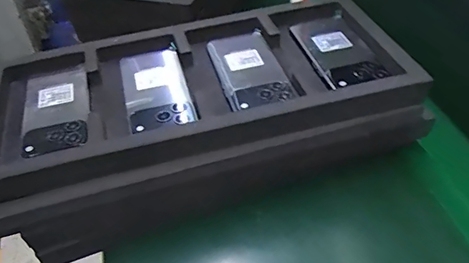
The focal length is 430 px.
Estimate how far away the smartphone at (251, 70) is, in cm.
52.8
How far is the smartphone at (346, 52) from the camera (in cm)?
53.5
